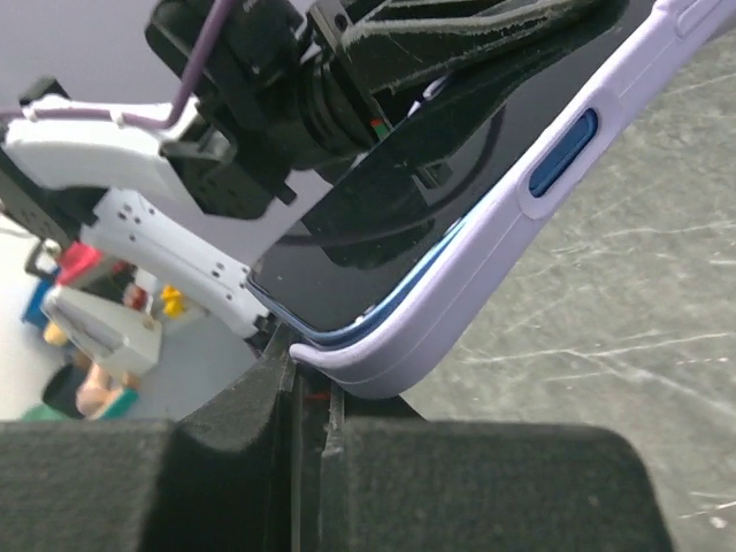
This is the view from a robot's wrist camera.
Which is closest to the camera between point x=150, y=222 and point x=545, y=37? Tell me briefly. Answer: Between point x=545, y=37 and point x=150, y=222, the nearer to the camera turns out to be point x=545, y=37.
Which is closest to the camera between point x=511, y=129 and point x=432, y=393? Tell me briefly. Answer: Between point x=432, y=393 and point x=511, y=129, the nearer to the camera turns out to be point x=511, y=129.
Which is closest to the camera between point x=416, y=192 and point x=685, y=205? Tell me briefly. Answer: Between point x=685, y=205 and point x=416, y=192, the nearer to the camera turns out to be point x=416, y=192.
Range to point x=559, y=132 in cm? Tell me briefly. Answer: Looking through the camera, point x=559, y=132 is about 8.4 centimeters away.
